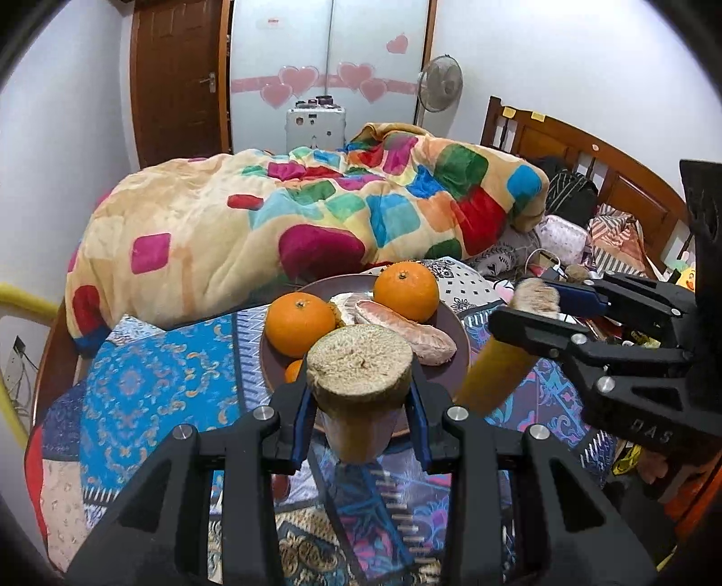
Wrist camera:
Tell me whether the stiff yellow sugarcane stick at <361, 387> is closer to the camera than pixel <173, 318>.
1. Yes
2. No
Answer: 1. Yes
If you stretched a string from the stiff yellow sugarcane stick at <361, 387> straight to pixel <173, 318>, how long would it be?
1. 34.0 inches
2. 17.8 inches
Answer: 2. 17.8 inches
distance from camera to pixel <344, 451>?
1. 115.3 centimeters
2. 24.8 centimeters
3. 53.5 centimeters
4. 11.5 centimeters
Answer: 4. 11.5 centimeters
